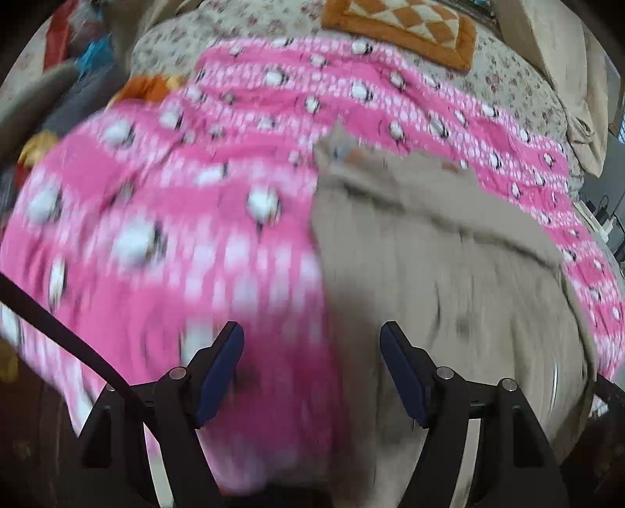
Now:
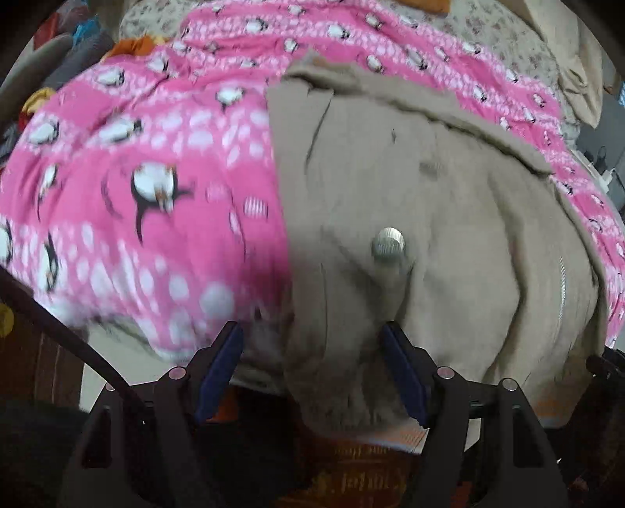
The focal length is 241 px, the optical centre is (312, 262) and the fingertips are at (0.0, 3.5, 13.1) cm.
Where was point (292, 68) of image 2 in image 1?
[330, 166]
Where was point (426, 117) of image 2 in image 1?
[459, 233]
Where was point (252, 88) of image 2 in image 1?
[287, 191]
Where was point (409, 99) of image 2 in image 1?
[445, 213]
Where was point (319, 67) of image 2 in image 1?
[356, 167]
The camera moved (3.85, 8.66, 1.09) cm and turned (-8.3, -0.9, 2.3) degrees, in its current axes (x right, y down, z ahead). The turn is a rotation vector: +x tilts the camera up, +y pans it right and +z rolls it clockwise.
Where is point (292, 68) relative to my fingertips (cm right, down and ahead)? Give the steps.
Match in image 1: (330, 166)
Lens distortion: too large to triangulate
Depth by eye: about 19.5 cm
Right of the camera: about -2.2 cm
Down from the camera: about -20.7 cm
From the fingertips = (right, down, depth) - fingertips = (-2.2, -20.7, 19.5) - (0.0, 3.5, 13.1) = (-2.2, -24.2, 6.4) cm
If I closed now, would that point be between the fingertips? no
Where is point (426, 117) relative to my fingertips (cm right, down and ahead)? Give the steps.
Match in image 1: (459, 233)
Lens distortion: too large to triangulate
Depth by eye: about 19.9 cm
Right of the camera: about 12.0 cm
Down from the camera: about -15.2 cm
From the fingertips = (right, down, depth) - fingertips = (12.0, -15.2, 19.9) - (0.0, 3.5, 13.1) = (12.0, -18.7, 6.8) cm
If I closed now, would that point be between the fingertips? no
